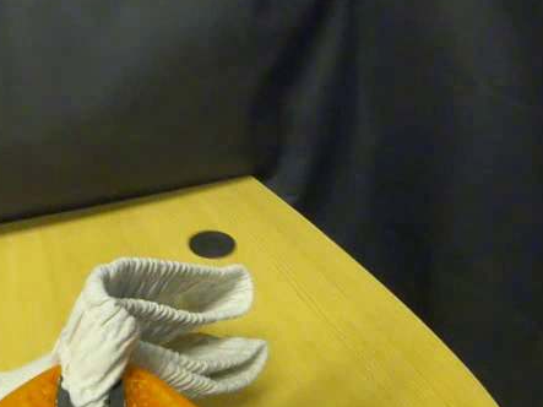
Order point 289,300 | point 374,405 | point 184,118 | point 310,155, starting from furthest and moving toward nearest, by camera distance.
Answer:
1. point 310,155
2. point 184,118
3. point 289,300
4. point 374,405

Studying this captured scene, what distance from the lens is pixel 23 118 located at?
39.1cm

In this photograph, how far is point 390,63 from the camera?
62.2 cm

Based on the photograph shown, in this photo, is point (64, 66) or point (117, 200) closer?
point (64, 66)

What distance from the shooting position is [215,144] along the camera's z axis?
605 mm

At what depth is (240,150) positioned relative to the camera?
25.64 inches

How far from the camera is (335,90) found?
2.178 feet

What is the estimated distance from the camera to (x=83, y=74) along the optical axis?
407mm

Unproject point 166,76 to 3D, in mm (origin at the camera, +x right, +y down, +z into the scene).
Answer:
(-127, -190, 480)

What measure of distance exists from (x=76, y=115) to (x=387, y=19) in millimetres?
547

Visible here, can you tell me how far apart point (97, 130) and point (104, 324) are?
408 millimetres

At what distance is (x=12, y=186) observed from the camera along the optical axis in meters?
0.431

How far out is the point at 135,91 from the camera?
465 millimetres

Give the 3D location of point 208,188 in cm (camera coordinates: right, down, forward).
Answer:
(-10.1, -2.8, 62.9)

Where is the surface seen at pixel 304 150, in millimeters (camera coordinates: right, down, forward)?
(64, -106, 714)

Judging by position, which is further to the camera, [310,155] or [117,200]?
[310,155]

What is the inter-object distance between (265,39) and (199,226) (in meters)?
0.324

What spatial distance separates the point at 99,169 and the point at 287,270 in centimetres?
29.7

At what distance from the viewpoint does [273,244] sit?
1.672 ft

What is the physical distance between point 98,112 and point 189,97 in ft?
0.433

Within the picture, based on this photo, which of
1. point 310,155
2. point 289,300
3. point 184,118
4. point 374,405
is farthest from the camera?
point 310,155

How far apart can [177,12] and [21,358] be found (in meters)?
0.482

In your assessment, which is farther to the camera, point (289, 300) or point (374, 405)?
point (289, 300)
